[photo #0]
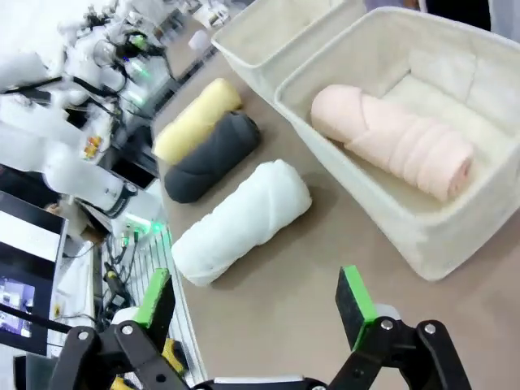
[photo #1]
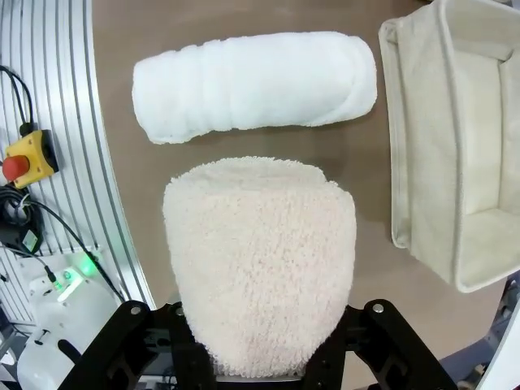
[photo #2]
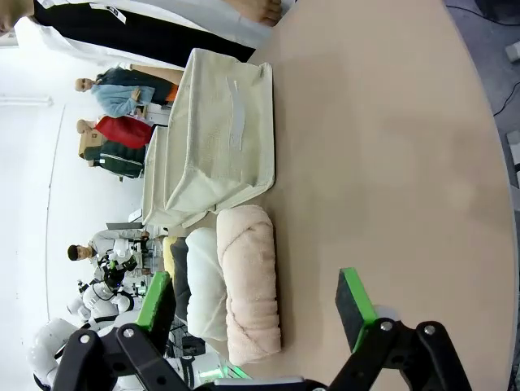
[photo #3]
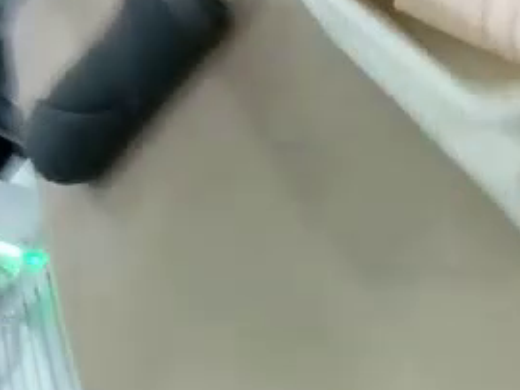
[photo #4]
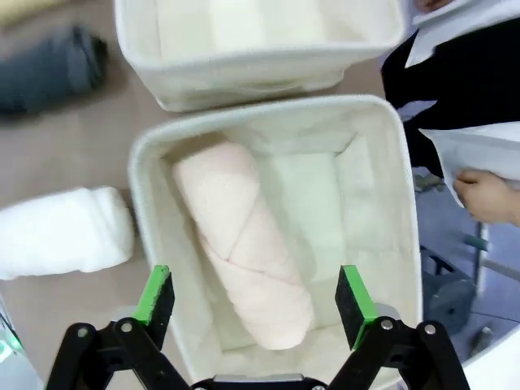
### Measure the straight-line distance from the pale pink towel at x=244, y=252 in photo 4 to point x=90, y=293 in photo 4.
220 mm.

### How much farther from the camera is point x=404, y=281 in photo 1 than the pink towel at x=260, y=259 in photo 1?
285 mm.

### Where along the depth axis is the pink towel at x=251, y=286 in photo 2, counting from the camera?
369 mm.

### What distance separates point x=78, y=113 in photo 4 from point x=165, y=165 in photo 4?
148 mm.

